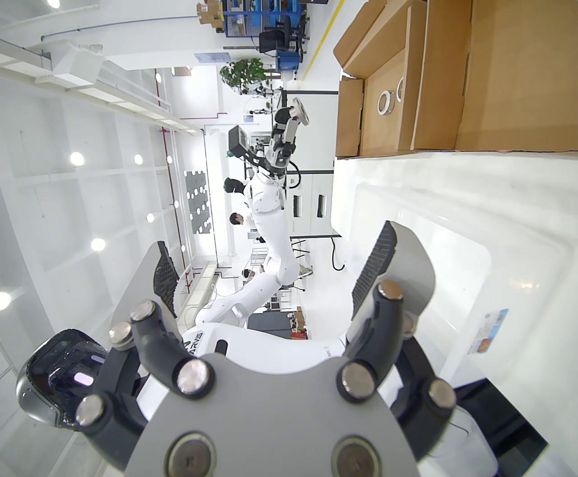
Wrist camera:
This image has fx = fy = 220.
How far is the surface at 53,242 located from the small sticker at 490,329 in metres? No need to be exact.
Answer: 4.8
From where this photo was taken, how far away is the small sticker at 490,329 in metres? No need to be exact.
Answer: 0.2
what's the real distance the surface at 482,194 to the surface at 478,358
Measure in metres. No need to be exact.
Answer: 0.2
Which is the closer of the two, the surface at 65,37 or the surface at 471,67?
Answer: surface at 471,67
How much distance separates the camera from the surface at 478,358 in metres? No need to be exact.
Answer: 0.2
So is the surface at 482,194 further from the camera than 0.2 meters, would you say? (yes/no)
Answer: Yes.
